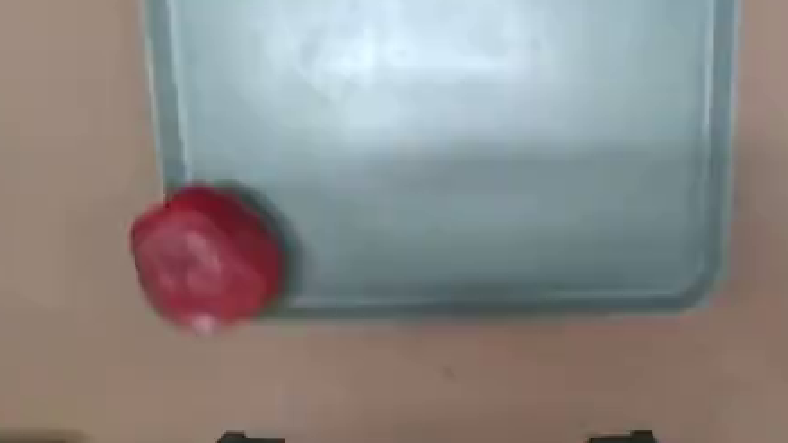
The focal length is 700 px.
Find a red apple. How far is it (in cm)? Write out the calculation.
Location: (205, 255)
Opposite edges: (165, 199), (248, 320)
Apparent size = sqrt((248 - 165)^2 + (320 - 199)^2) = 147 px
Real size ≈ 8.1 cm
Distance from the camera = focal length * real size / apparent size = 700 * 8.1 / 147 = 38.6 cm
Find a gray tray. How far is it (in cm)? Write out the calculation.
Location: (444, 95)
Opposite edges: (154, 121), (733, 102)
Apparent size = sqrt((733 - 154)^2 + (121 - 102)^2) = 579 px
Real size ≈ 36.1 cm
Distance from the camera = focal length * real size / apparent size = 700 * 36.1 / 579 = 43.6 cm
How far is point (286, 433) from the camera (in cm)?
47.1
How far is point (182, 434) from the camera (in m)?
0.469
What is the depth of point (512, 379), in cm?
46.9
